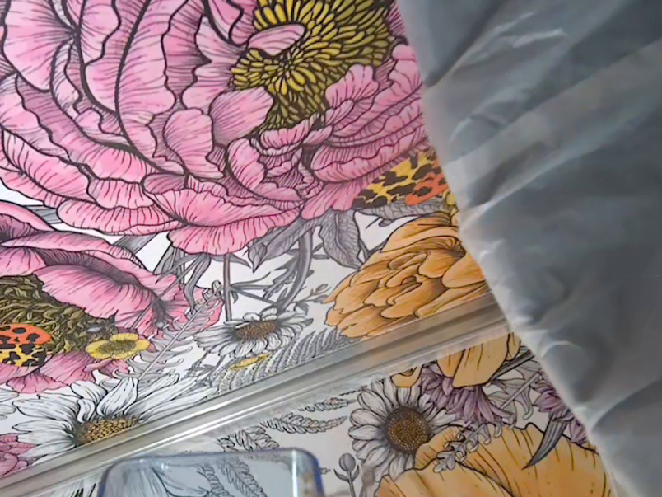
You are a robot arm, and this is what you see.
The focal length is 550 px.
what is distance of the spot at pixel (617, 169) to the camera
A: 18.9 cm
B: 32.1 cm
A
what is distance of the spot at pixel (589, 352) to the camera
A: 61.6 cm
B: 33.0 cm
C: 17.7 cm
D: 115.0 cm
C
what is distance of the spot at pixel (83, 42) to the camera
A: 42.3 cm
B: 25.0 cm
B
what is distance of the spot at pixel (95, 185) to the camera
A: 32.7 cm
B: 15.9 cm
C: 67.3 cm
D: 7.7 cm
A
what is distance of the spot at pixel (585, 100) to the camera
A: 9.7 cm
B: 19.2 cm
B
